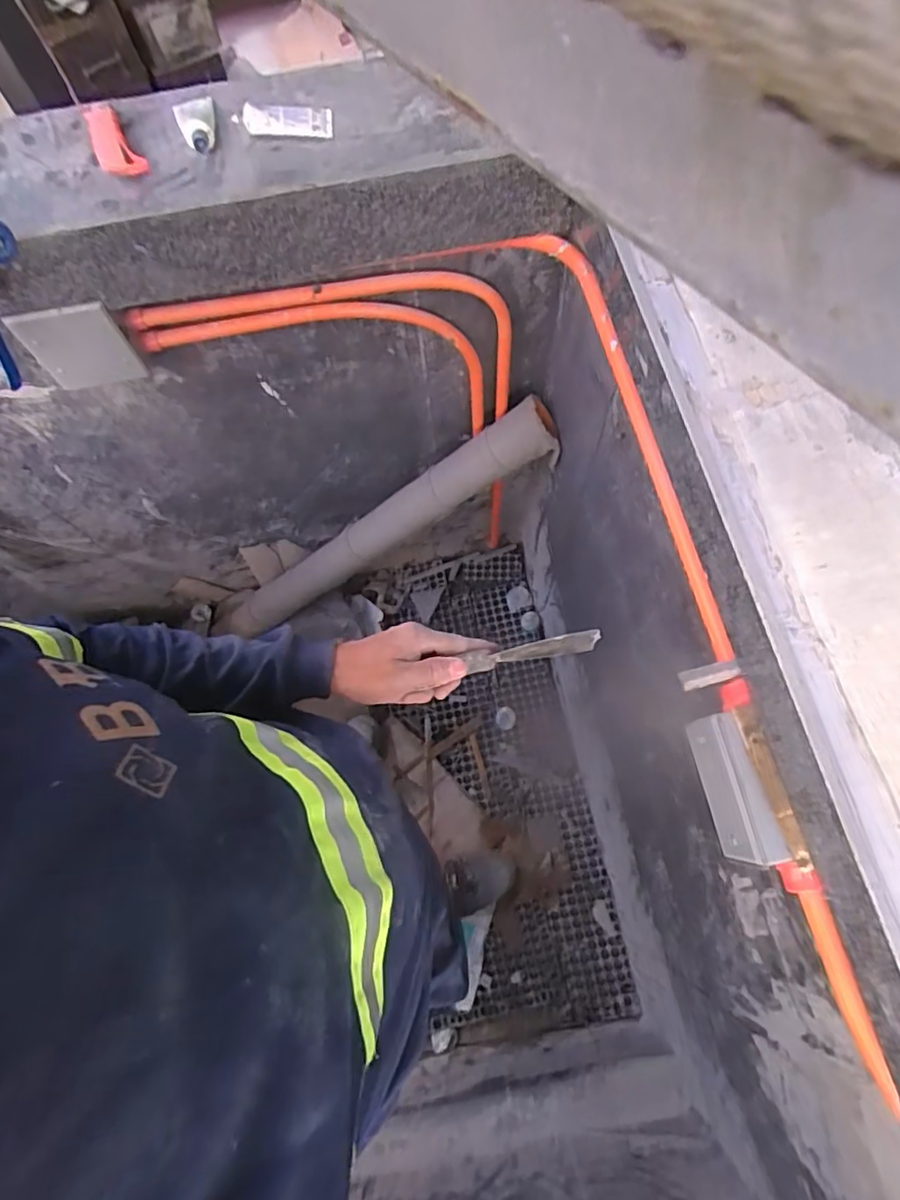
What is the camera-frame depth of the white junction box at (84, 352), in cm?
72.9
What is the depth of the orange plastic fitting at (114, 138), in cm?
60.8
